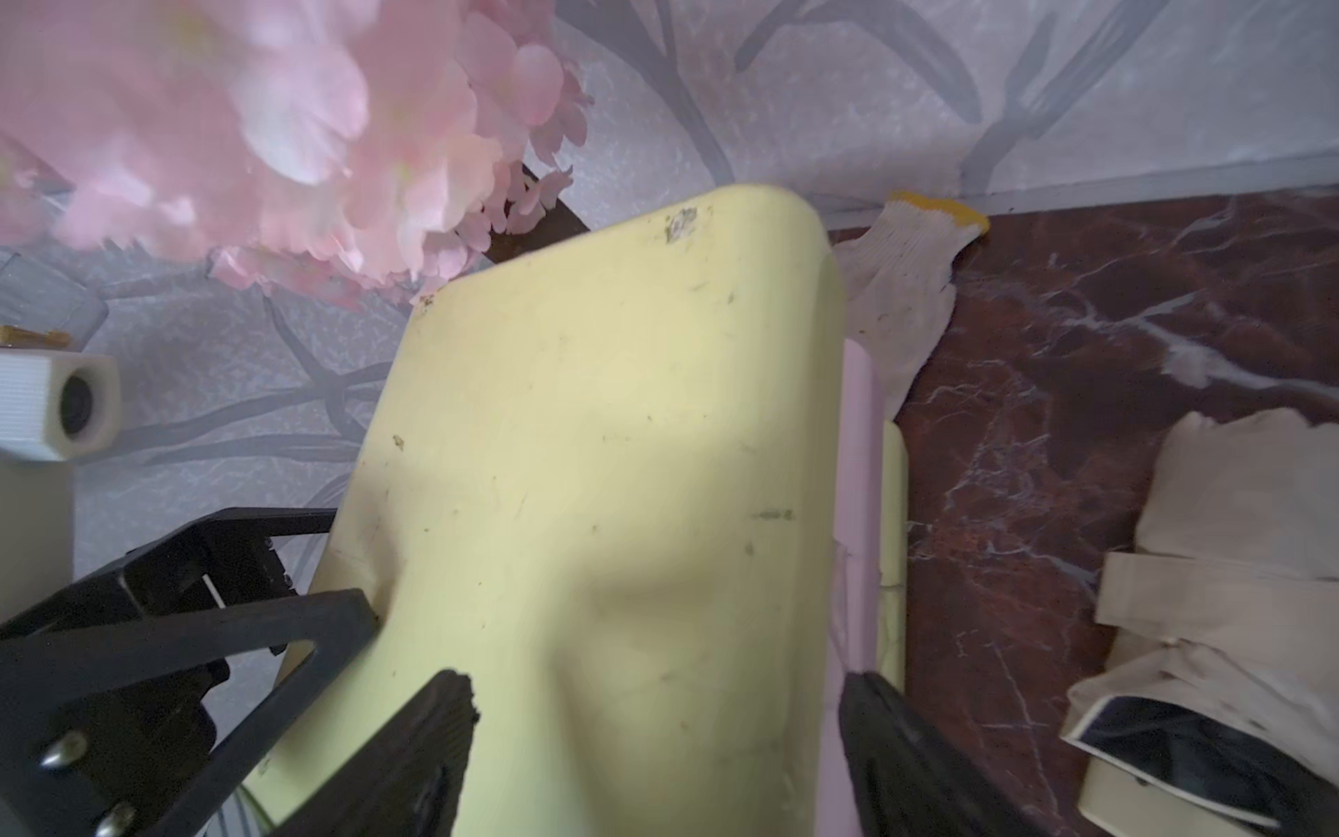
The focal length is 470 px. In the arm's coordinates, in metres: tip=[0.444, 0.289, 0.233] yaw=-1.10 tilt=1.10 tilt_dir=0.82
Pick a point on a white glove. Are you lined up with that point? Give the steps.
White glove: pixel (897, 284)
Where the gripper would land if lowered straight down: (656, 690)
Error right in the picture ≈ 0.067 m
Error up in the picture ≈ 0.248 m
Picture right, in the arm's axes = (cos(yaw), sin(yaw)) = (cos(-1.10), sin(-1.10)) = (0.454, -0.891)
Picture up, in the arm's axes = (-sin(yaw), cos(yaw)) = (0.891, 0.454)
Move = error right × picture right + error up × picture up = 0.067 × (0.454, -0.891) + 0.248 × (0.891, 0.454) = (0.251, 0.053) m
Goal = tip + move = (0.444, 0.289) + (0.251, 0.053) = (0.695, 0.342) m
Length of the move = √(0.251² + 0.053²) = 0.257 m
Lined up (within 0.02 m)? 0.257 ≥ 0.02, so no
